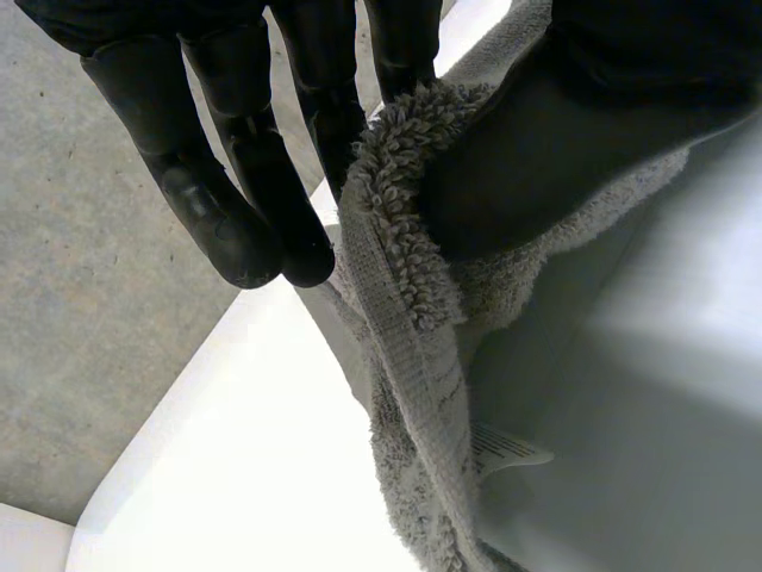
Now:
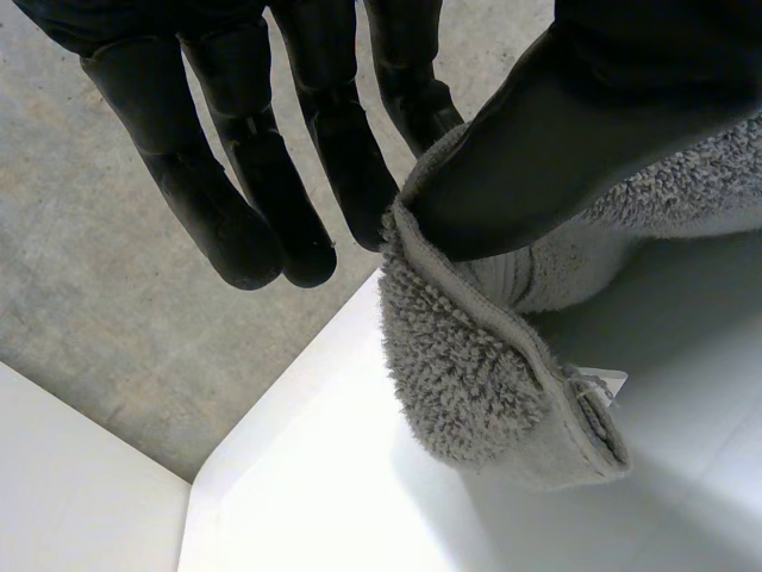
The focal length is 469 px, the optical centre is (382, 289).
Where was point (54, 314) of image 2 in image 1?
out of view
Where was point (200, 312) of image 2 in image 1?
[59, 343]
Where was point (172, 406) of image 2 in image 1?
[41, 448]
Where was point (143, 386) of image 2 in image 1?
[1, 432]
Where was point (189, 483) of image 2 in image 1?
[73, 525]
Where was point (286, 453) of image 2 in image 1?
[155, 489]
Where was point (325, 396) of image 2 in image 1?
[195, 421]
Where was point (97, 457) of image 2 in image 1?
out of view
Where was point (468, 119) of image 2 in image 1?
hidden
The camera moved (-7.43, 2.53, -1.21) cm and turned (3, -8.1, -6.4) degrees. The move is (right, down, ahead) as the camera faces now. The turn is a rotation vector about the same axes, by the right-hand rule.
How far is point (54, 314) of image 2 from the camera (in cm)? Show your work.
Same point in image 1: out of view, so can't triangulate
Depth by eye ≈ 57.8 cm
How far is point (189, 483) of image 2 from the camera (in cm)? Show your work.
Same point in image 1: (73, 525)
Lens distortion: small
Corrected for the turn = (73, 525) rotated by (-3, 8.1, 6.4) degrees = (131, 505)
Parallax in x = 131 - 189 = -58 px
Pixels from centre = 131 - 382 = -251 px
Depth = (focal length × move right - pixels from centre × move ahead) / parallax = (469 × (-7.43) - (-251) × (-1.21)) / (-58) = (-3484.67 - 303.71) / (-58) = -3788.38 / (-58) = 65.3 cm
